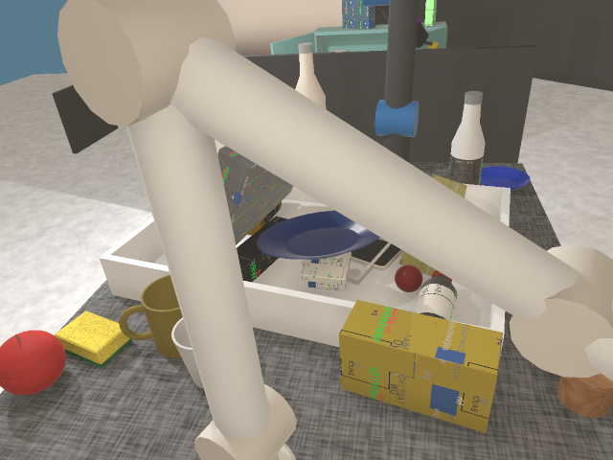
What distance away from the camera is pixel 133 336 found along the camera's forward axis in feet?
2.110

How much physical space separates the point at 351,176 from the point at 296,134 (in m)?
0.040

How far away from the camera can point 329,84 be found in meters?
1.201

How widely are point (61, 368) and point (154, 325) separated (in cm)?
12.9

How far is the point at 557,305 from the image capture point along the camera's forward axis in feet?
0.958

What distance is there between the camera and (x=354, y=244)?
71.7 cm

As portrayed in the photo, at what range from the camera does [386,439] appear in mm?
513

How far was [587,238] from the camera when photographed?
187.8 cm

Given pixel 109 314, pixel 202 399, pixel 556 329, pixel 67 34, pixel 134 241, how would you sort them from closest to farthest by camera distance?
pixel 67 34 < pixel 556 329 < pixel 202 399 < pixel 109 314 < pixel 134 241

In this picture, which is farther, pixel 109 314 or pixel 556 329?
pixel 109 314

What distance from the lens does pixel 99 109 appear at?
253 millimetres

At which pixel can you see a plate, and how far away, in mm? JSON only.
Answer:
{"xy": [314, 237], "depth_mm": 777}

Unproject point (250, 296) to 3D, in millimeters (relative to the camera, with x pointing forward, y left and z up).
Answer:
(652, 79, -94)

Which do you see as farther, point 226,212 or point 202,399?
point 202,399

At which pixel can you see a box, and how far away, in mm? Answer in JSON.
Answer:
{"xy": [327, 272], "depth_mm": 730}

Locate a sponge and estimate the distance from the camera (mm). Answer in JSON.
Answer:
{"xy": [93, 338], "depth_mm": 642}

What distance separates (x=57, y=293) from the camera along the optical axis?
1.807 meters

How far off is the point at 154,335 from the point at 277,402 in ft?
0.912

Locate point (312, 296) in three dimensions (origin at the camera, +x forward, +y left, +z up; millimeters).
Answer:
(617, -8, -89)

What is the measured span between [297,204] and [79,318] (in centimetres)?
48.7
